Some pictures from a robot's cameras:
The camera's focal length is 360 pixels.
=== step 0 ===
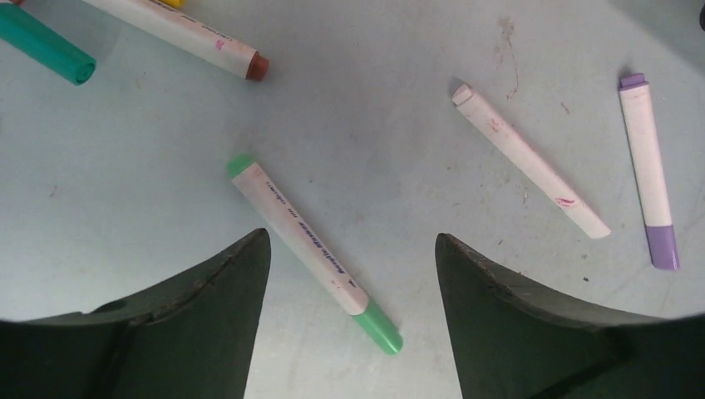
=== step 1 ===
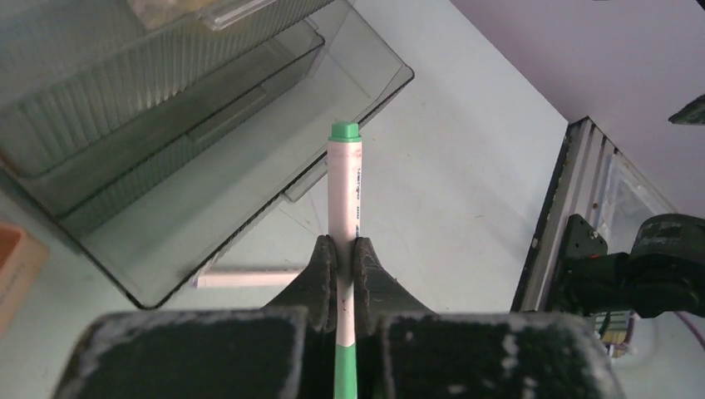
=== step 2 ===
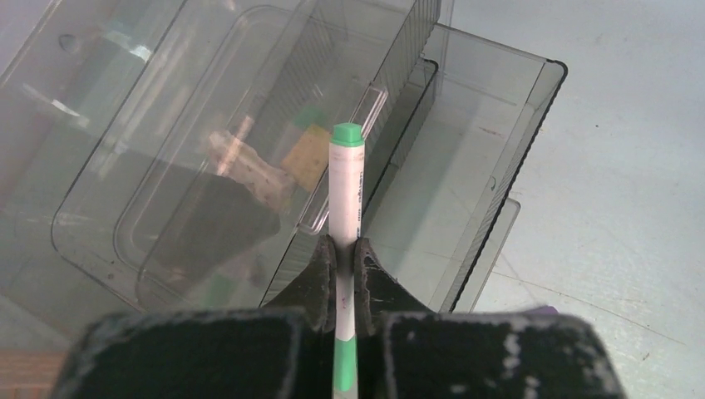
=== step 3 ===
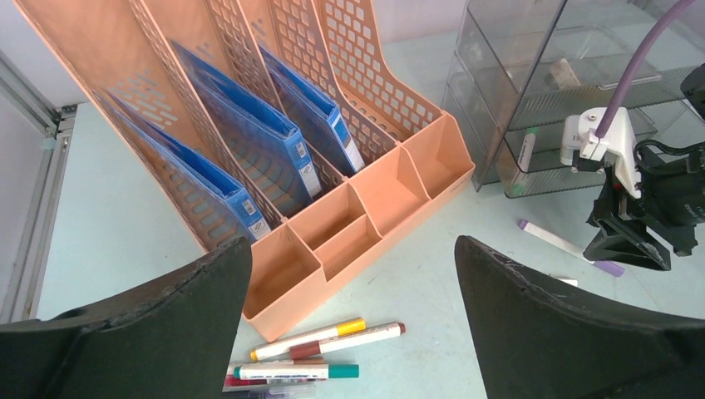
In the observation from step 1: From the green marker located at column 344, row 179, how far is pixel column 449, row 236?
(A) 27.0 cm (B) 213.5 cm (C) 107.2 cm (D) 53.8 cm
(A) 27.0 cm
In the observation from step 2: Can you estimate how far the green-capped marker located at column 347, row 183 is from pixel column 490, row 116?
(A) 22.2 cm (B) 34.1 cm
(A) 22.2 cm
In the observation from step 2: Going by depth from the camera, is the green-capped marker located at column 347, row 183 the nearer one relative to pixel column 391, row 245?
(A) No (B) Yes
(B) Yes
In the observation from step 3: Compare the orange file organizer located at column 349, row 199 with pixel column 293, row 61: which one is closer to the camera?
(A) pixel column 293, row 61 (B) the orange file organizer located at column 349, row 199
(B) the orange file organizer located at column 349, row 199
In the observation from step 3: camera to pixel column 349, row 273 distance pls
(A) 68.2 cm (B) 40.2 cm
(B) 40.2 cm
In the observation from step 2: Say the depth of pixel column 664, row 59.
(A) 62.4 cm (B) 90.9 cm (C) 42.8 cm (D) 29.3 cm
(D) 29.3 cm
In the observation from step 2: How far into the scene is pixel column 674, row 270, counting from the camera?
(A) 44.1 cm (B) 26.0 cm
(B) 26.0 cm
